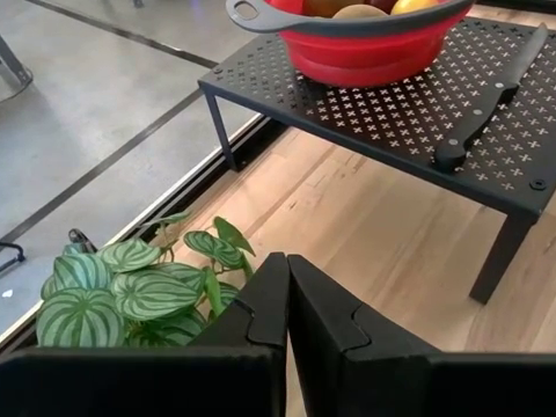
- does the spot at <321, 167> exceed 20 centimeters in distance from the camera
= yes
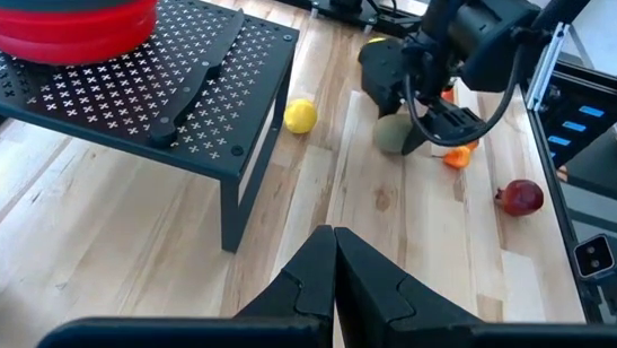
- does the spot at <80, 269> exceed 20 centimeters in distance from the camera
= yes
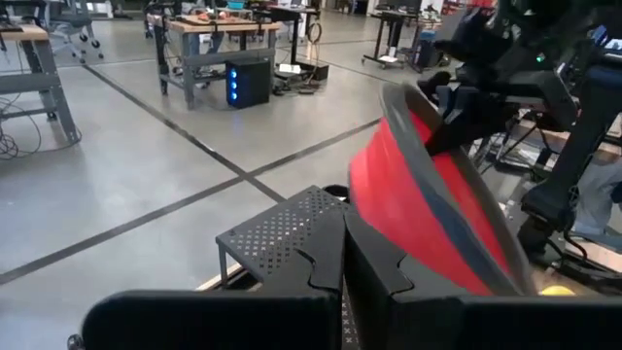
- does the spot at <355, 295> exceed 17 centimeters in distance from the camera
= no
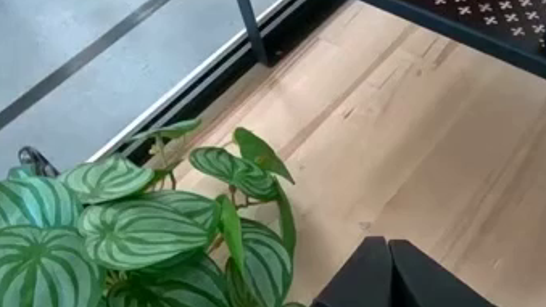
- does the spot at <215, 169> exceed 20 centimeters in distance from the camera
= yes
